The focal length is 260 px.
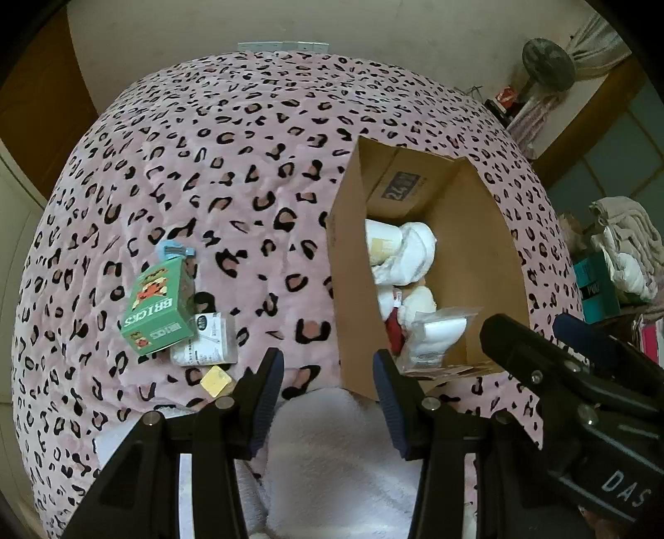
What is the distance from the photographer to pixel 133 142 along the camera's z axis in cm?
35.9

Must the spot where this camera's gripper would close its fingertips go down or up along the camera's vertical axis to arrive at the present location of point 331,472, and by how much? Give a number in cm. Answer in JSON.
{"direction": "down", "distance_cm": 15.0}

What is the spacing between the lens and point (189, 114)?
0.398 m

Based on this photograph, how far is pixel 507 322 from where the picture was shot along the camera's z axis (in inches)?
3.36

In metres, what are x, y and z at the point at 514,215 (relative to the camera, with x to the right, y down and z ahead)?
(0.437, -0.164, 0.464)

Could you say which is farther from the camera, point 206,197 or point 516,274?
point 206,197

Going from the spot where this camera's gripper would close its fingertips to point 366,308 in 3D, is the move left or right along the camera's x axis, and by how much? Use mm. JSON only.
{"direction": "right", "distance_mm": 30}

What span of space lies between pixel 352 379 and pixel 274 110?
1.652 feet

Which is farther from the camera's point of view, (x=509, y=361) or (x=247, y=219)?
(x=247, y=219)

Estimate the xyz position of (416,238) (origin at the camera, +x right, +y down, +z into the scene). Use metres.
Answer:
(0.105, -0.056, 0.286)

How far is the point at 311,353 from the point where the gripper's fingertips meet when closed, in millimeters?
184

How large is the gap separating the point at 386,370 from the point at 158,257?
1.152ft

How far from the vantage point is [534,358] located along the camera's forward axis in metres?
0.063

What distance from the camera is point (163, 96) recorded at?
16.99 inches

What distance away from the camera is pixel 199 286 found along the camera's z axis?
0.314 m

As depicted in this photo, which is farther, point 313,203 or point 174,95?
point 174,95

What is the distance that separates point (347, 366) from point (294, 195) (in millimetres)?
259

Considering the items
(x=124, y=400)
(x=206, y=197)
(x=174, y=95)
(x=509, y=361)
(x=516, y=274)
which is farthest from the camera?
(x=174, y=95)

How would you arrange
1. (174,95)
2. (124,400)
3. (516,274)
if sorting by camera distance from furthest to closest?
1. (174,95)
2. (124,400)
3. (516,274)

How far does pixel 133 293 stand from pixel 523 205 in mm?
808

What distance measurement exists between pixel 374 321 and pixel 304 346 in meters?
0.154

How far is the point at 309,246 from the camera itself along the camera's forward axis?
0.350 m

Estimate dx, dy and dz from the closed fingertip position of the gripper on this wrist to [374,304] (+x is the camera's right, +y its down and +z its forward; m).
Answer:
(0.032, -0.022, 0.043)

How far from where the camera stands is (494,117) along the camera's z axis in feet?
2.278

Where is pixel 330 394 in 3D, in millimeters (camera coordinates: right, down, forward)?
(4, 129, 283)

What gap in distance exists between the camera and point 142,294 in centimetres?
24.3

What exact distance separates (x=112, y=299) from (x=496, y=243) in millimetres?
510
